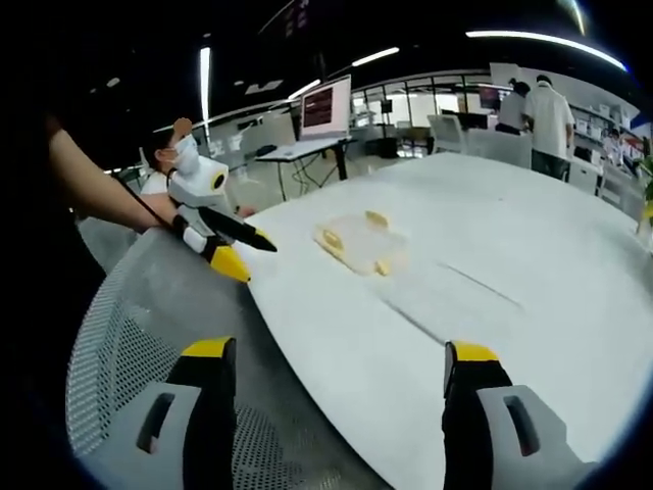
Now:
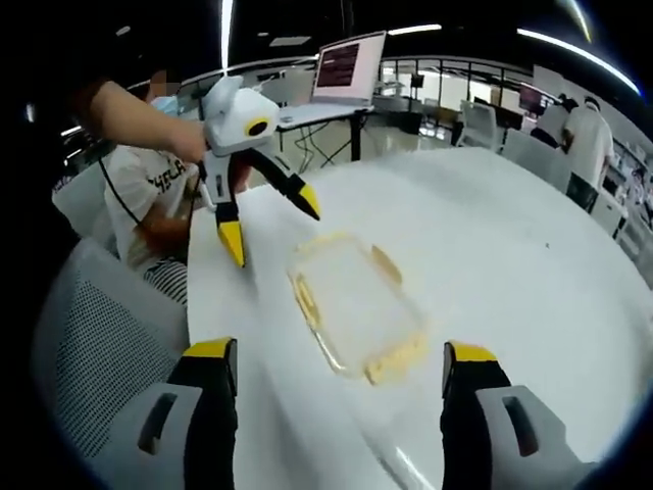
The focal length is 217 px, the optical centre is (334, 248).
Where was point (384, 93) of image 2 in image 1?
[358, 124]
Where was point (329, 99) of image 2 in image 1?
[315, 136]
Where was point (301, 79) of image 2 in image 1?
[279, 123]
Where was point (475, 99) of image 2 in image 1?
[442, 111]
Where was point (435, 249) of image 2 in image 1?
[409, 214]
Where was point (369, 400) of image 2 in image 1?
[384, 285]
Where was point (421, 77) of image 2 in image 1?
[390, 101]
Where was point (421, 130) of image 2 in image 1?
[399, 153]
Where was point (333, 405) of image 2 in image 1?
[361, 292]
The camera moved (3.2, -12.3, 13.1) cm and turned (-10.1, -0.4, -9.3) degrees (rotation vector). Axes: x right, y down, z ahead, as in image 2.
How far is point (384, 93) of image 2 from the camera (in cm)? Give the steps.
In image 1: (358, 124)
Lens distortion: too large to triangulate
Estimated depth ≈ 422.0 cm
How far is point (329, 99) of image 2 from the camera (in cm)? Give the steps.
In image 1: (315, 136)
Lens distortion: too large to triangulate
Estimated depth ≈ 59.4 cm
